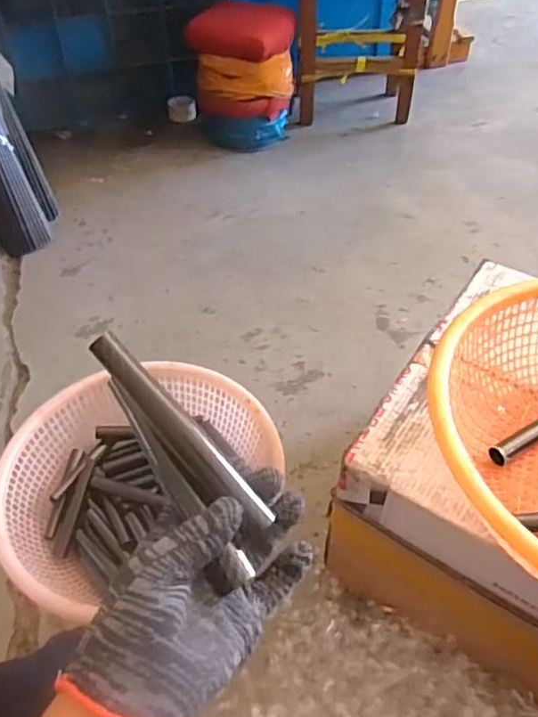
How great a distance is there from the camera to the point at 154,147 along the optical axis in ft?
5.511

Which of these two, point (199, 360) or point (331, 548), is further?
point (199, 360)

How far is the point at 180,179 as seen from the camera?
1.578 metres

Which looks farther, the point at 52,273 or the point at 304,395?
the point at 52,273

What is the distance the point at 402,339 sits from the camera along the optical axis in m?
1.225

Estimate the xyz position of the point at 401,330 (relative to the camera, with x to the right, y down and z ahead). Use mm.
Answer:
(270, -57, 1236)

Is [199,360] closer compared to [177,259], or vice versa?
[199,360]

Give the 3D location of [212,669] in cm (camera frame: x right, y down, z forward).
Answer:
(-2.9, 16.2, 32.5)

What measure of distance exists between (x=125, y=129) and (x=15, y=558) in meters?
1.305

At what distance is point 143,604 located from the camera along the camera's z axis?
0.312 metres

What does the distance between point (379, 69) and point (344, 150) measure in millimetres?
247

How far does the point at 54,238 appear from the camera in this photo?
1415 mm

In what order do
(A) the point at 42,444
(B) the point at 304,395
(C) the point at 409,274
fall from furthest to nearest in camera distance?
(C) the point at 409,274 → (B) the point at 304,395 → (A) the point at 42,444

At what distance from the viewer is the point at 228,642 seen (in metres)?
0.338

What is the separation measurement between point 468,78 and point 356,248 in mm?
990

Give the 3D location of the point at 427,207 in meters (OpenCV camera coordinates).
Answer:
(0.385, -0.367, 1.463)

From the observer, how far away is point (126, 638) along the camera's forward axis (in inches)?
12.02

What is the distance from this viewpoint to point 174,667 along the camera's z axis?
0.311 metres

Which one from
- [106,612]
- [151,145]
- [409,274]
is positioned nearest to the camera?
[106,612]

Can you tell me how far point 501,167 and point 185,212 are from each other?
2.830ft

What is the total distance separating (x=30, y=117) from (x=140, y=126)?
295 mm

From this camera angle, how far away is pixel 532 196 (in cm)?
150.1

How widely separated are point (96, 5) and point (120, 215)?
59.4cm
